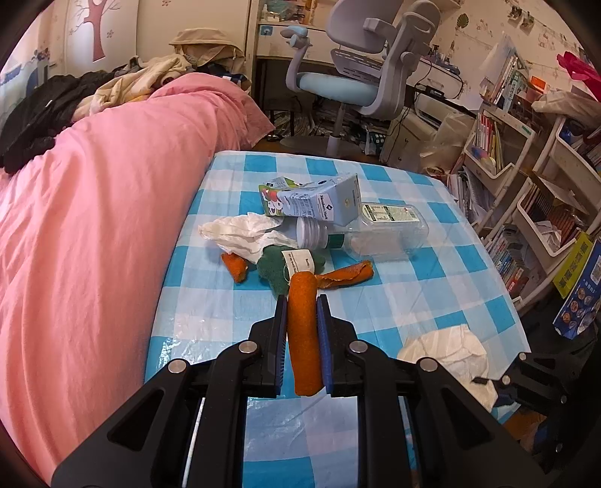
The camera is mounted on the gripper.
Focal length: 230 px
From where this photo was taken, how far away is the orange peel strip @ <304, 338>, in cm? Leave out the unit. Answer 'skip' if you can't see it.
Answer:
10.4
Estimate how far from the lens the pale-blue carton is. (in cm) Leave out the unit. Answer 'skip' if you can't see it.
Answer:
21.8
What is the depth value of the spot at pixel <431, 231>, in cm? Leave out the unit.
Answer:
33.8
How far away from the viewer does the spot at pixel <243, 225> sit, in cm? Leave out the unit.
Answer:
26.8
